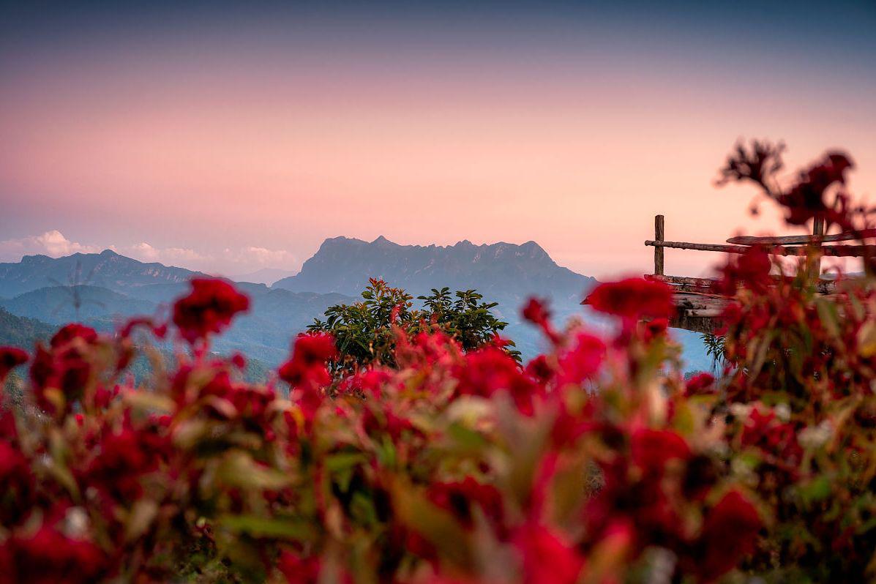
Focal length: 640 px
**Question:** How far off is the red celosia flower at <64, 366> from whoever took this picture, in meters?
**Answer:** Somewhere near 0.707 meters.

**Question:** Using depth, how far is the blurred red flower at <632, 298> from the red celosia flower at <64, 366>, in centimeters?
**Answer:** My estimate is 61.8 centimeters.

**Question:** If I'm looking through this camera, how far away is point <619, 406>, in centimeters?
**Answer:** That's 62.4 centimeters.

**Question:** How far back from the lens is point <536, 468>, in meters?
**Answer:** Approximately 0.561 meters.

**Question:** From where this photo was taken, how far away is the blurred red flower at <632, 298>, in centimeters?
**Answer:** Approximately 66.5 centimeters.

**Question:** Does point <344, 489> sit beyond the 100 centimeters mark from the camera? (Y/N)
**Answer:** N.

